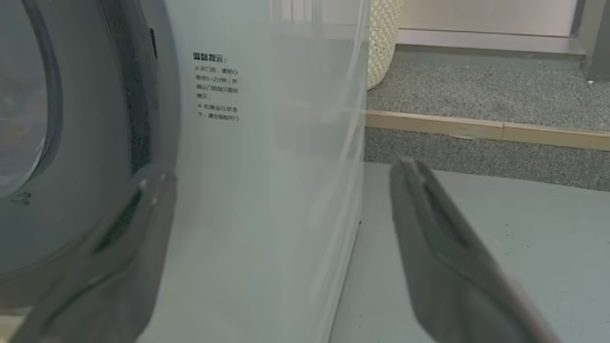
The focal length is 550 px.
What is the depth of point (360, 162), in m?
0.779
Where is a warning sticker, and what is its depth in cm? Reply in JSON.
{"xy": [213, 74], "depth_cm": 35.1}
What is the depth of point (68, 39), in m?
0.337
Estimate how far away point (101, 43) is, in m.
0.321
